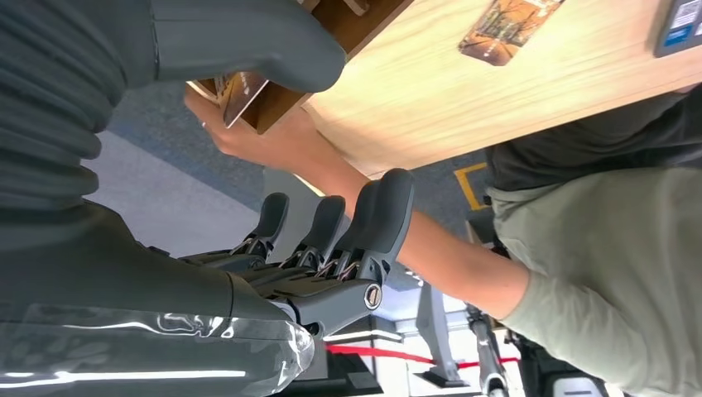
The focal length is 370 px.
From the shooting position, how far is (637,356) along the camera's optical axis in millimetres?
541

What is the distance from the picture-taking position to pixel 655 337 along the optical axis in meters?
0.547

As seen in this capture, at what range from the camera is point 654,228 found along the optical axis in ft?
2.011

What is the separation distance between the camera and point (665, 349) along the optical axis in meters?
0.538

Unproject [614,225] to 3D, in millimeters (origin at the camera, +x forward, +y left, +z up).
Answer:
(672, -483, -51)

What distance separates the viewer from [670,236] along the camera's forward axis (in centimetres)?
60.0

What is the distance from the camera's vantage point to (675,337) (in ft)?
1.760

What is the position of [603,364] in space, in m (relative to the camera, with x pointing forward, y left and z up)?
(0.546, -0.376, -0.249)

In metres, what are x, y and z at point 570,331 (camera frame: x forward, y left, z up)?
(0.541, -0.324, -0.197)

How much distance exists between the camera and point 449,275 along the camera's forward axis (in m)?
0.514

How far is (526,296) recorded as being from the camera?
53.2 cm

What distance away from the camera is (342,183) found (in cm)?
45.6
